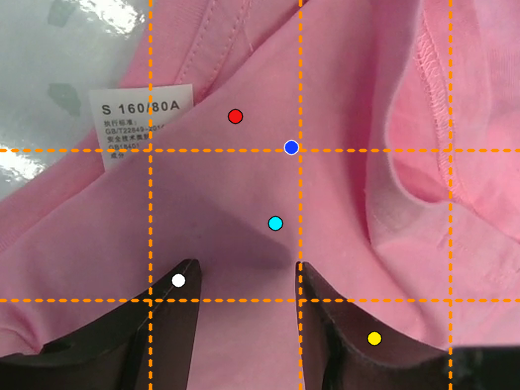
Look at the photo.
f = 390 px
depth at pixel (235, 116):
131 millimeters
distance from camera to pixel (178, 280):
118 millimeters
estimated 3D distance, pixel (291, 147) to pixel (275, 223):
29 millimeters
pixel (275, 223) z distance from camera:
148 millimeters
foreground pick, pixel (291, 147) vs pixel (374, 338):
Pixel (374, 338)
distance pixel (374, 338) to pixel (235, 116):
84 millimeters
